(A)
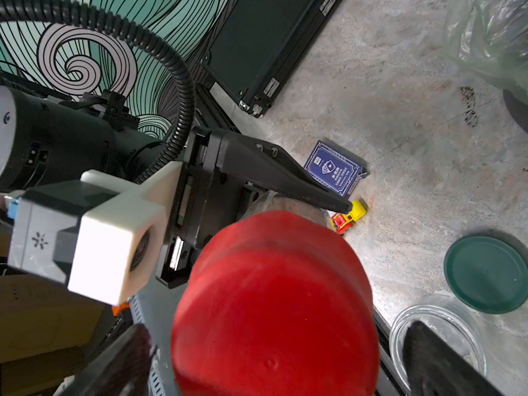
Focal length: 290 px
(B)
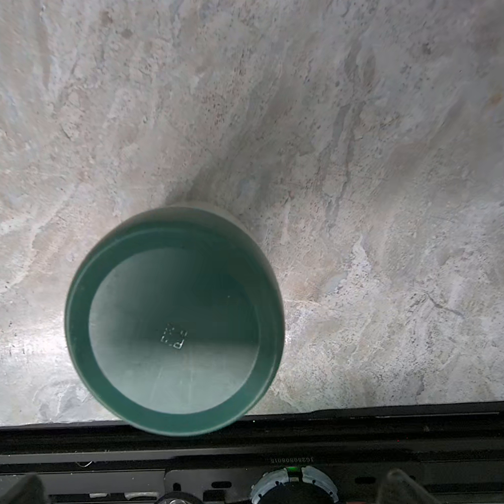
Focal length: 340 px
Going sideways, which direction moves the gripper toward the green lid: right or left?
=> left
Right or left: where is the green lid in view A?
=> right
